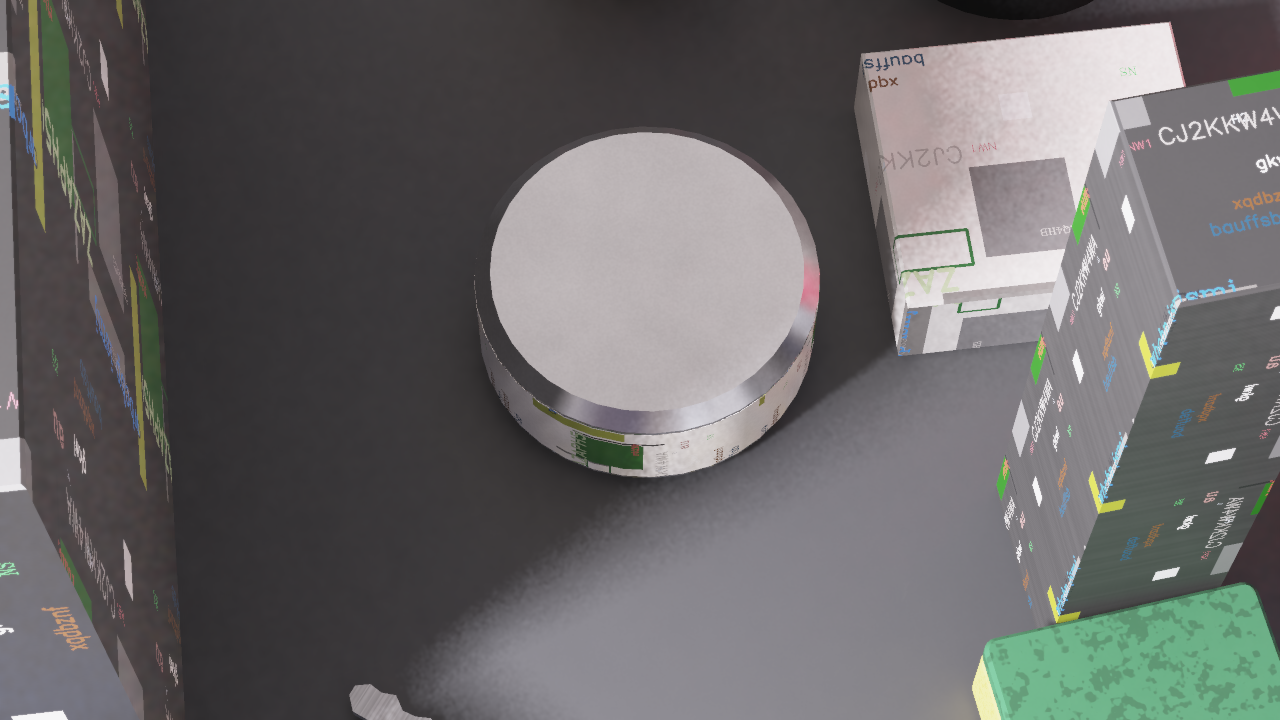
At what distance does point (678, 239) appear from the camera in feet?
2.30

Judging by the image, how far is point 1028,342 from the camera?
72.7 centimetres

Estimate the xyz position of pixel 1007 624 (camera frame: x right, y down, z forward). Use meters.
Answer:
(0.090, 0.064, 0.694)

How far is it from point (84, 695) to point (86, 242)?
0.311 feet

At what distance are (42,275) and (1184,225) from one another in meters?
0.21

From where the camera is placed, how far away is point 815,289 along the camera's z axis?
0.70 meters

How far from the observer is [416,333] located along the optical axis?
728 millimetres

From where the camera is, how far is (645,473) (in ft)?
2.31

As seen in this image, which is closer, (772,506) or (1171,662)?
(1171,662)

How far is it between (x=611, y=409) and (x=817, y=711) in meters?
0.09

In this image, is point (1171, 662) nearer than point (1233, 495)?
No

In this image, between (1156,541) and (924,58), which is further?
(924,58)

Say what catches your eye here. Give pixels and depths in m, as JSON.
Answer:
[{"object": "can", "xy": [646, 301], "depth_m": 0.692}]

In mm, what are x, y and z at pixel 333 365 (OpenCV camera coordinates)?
(-78, 1, 724)

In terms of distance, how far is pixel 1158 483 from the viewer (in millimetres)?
600

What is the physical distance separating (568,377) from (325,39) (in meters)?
0.14

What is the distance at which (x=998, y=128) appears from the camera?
72.1cm

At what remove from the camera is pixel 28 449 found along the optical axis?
1.625 feet
